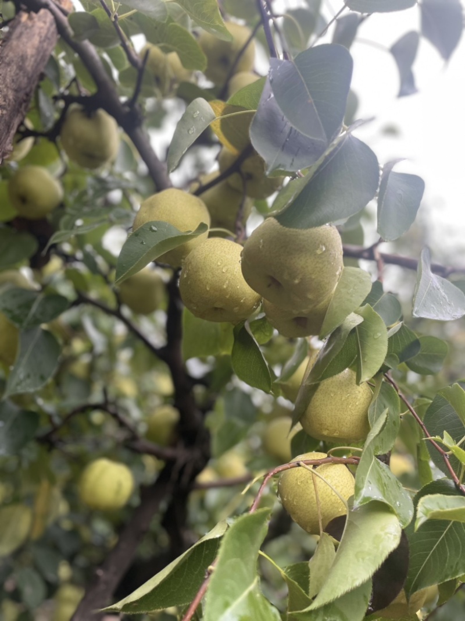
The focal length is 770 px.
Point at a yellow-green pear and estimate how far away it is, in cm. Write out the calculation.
Position in the image: (293, 265)
Edges: (242, 255), (340, 273)
Span in pixels = sqrt((340 - 242)^2 + (273 - 255)^2) = 100 px
True span: about 7.0 cm
Depth = focal length * true span / span in pixels = 770 * 7.0 / 100 = 53.9 cm
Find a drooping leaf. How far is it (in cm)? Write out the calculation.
Position in the image: (175, 578)
Edges: (105, 611), (225, 529)
Span in pixels = sqrt((225 - 105)^2 + (611 - 529)^2) = 145 px
True span: about 9.4 cm
Depth = focal length * true span / span in pixels = 770 * 9.4 / 145 = 49.9 cm
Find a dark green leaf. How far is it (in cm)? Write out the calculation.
Position in the image: (150, 247)
Edges: (117, 265), (203, 223)
Span in pixels = sqrt((203 - 117)^2 + (265 - 223)^2) = 96 px
True span: about 7.0 cm
Depth = focal length * true span / span in pixels = 770 * 7.0 / 96 = 56.1 cm
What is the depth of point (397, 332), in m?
0.620
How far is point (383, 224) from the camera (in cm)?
55.2
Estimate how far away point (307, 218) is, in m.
0.497
